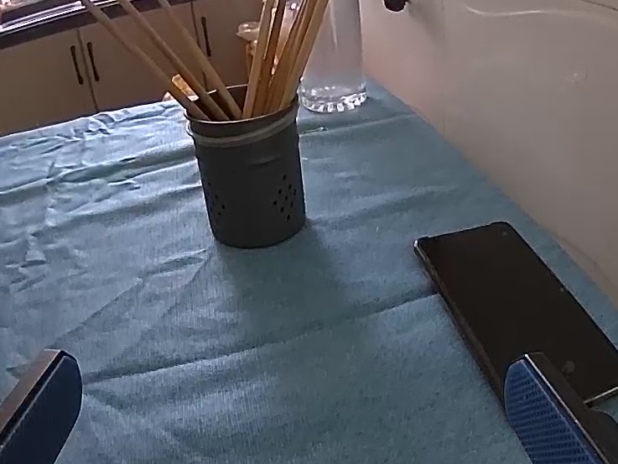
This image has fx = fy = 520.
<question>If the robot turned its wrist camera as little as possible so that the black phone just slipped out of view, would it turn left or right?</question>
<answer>left</answer>
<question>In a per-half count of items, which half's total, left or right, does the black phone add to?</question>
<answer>right</answer>
